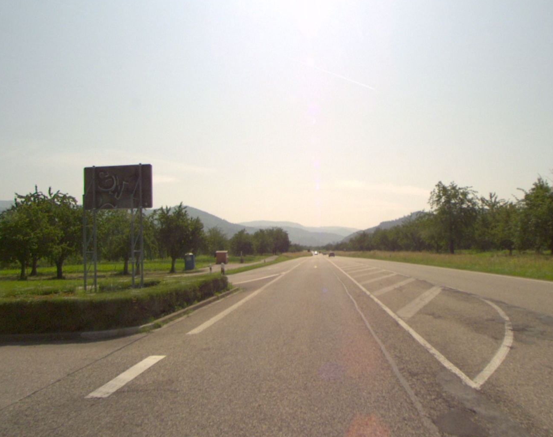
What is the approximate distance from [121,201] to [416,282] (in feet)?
42.3

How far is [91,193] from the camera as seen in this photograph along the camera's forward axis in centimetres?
1271

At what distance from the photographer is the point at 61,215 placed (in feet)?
126

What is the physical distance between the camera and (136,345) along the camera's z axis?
767 centimetres

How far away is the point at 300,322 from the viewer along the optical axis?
29.4 feet

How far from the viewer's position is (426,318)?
28.4 ft

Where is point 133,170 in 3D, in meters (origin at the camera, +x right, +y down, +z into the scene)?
(-4.13, -1.37, 12.42)

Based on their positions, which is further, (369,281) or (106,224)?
(106,224)

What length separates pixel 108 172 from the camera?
12.6 meters

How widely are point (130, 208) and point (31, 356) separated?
18.6ft

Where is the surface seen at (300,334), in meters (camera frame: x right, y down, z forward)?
(0.52, 2.33, 7.67)

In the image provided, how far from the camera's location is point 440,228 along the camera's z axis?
5166 centimetres

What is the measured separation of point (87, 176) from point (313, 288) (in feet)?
30.5

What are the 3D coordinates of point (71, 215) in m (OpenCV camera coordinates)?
(-18.81, -0.08, 39.50)

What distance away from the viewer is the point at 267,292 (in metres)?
16.0

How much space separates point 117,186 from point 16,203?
2871 cm

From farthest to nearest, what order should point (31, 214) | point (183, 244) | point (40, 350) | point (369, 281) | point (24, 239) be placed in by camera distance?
point (183, 244)
point (31, 214)
point (24, 239)
point (369, 281)
point (40, 350)

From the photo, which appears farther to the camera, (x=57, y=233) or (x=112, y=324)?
(x=57, y=233)

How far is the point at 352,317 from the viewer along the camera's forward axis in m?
9.24

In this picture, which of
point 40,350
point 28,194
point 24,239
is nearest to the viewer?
point 40,350

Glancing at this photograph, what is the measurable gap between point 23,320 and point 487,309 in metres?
10.3

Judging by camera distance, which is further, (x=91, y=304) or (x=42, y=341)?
(x=91, y=304)

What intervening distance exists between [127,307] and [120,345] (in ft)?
2.50
